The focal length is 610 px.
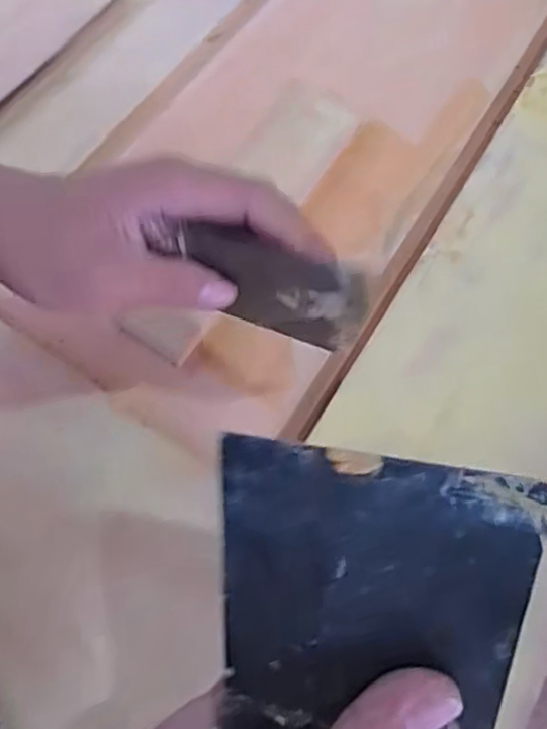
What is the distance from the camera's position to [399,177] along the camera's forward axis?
0.407m

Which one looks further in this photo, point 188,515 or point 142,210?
point 188,515

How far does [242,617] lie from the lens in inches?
9.98

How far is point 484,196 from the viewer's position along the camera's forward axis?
0.380 metres

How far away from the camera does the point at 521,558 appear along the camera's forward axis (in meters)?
0.214

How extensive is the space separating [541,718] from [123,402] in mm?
1081

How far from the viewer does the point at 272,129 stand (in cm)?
42.2

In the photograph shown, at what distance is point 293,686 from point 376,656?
31 millimetres

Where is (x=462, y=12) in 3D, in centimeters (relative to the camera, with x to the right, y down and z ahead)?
(14.8, -27.9, 41.8)

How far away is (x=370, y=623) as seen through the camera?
9.27 inches

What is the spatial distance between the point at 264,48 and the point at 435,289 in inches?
9.36

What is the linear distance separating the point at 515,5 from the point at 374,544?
1.372 ft

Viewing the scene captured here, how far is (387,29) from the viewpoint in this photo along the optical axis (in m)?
0.428

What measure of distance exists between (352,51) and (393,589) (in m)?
0.372

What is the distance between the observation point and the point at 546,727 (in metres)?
1.152

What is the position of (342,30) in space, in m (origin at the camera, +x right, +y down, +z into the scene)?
(0.051, -0.261, 0.433)

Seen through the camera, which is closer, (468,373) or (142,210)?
(142,210)

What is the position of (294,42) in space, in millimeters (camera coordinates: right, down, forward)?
(14, -250, 440)

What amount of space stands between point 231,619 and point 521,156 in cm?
31.4

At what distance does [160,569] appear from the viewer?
38.1 centimetres
